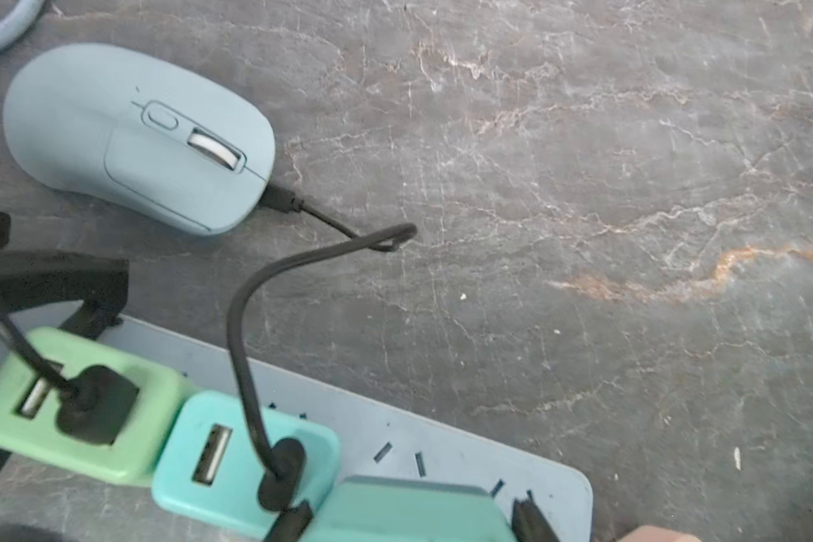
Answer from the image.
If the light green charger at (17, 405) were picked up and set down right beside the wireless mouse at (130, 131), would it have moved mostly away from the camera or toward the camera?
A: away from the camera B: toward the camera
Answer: A
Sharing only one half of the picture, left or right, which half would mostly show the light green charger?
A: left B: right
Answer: A
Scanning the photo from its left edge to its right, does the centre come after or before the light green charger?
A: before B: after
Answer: B
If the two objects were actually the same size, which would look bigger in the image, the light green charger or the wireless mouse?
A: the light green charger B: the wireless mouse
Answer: A
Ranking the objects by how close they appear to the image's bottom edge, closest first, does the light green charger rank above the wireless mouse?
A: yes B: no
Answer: A
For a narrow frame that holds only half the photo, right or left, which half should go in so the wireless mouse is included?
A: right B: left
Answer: B
